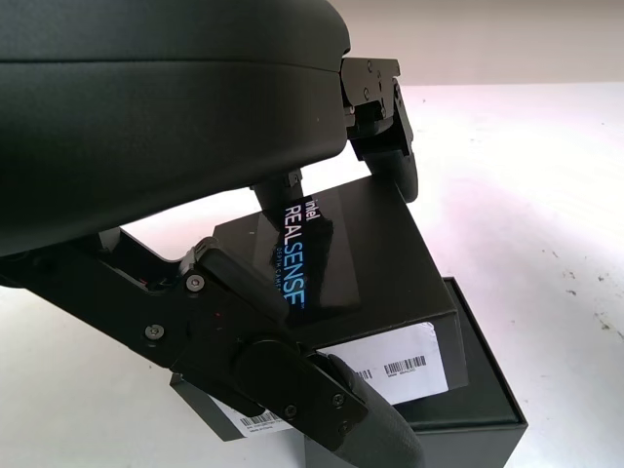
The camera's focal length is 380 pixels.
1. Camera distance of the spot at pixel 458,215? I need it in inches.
11.3
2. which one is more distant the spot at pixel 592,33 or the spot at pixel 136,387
spot at pixel 592,33
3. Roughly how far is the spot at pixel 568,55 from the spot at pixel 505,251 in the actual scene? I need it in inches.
13.9
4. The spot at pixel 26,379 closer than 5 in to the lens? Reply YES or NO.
NO
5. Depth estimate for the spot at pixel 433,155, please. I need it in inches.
14.2
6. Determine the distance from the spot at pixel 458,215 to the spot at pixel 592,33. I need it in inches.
13.6
